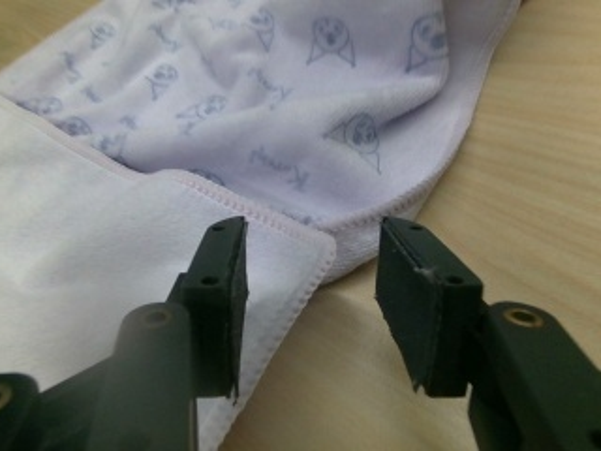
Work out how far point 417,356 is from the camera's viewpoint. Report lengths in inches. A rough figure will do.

about 3 inches

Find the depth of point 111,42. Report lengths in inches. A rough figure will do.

about 11 inches

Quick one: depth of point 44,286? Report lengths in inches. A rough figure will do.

about 6 inches

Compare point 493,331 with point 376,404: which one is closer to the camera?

point 493,331

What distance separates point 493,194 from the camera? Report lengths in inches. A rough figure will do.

about 6 inches

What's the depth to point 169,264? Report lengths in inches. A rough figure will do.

about 6 inches

